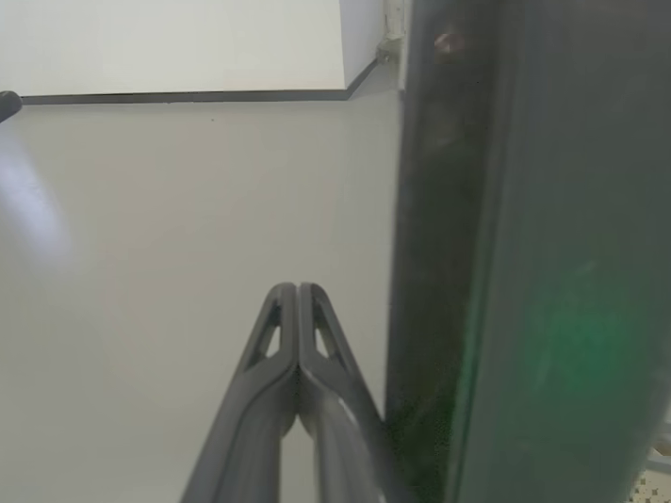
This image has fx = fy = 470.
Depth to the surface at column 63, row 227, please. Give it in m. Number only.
1.06

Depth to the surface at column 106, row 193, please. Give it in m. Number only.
1.21

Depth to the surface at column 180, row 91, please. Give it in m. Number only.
1.85

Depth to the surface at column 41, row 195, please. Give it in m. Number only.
1.21

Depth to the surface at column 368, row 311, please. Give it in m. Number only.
0.78

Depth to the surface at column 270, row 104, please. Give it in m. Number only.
1.83

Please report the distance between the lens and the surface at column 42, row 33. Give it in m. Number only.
1.81

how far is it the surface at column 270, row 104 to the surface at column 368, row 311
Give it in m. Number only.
1.30

